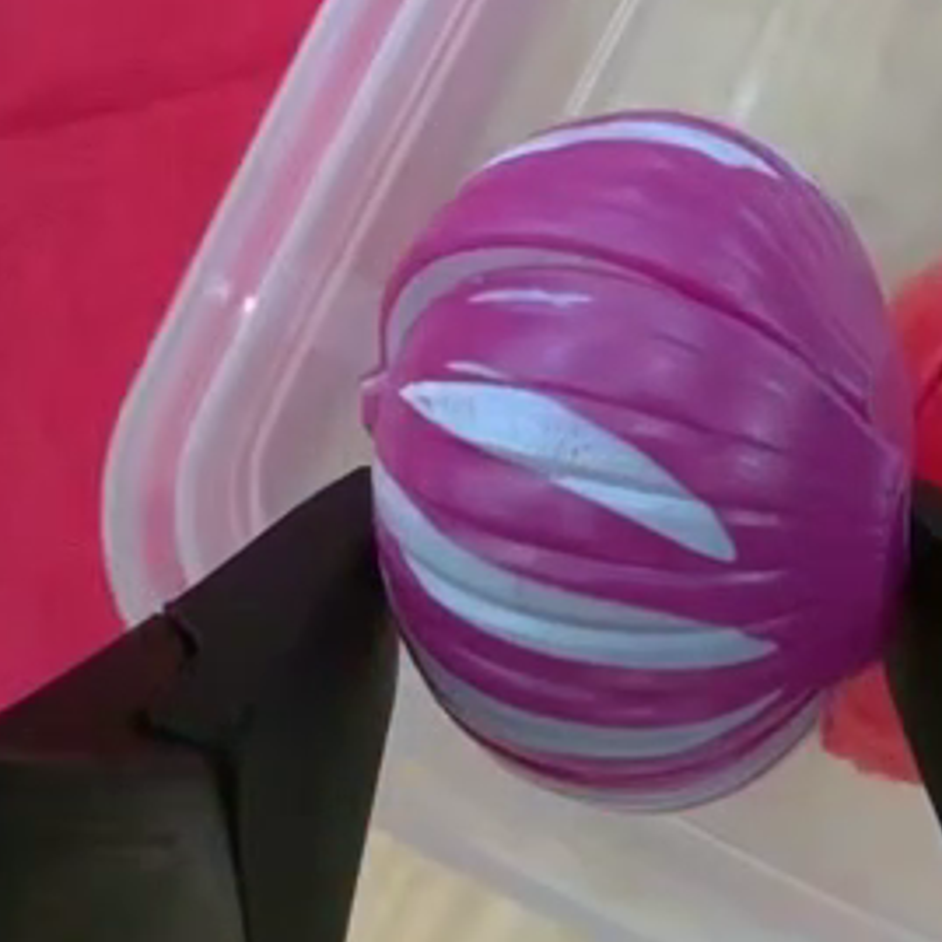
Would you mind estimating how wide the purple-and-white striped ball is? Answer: It's about 0.039 meters across.
